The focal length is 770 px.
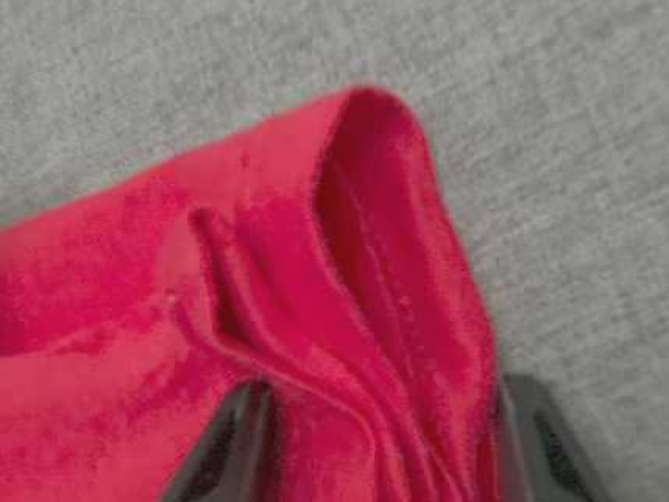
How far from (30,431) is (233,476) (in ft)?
0.115

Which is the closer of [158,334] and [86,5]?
[158,334]

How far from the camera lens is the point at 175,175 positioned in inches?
4.14

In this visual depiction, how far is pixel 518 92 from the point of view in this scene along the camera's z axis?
9.7cm

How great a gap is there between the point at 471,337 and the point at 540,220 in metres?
0.016

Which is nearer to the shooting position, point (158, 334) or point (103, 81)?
point (158, 334)

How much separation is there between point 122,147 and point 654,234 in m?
0.078

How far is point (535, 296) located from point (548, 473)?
0.021 m

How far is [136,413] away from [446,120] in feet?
0.183

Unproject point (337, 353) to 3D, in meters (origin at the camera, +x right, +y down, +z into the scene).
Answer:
(0.000, 0.013, 0.096)

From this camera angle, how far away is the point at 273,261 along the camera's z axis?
0.098 meters

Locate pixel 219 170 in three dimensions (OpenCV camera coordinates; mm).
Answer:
(-15, -10, 102)

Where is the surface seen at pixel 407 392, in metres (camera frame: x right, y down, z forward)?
(0.009, 0.017, 0.093)

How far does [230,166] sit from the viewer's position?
10.1 centimetres

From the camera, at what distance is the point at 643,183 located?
0.087 m

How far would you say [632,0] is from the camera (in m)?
0.094

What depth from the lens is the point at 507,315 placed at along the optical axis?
0.301ft

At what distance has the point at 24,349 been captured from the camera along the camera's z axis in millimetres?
116

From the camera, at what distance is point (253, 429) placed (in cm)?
9.1

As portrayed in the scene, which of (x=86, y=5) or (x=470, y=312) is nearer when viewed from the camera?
(x=470, y=312)
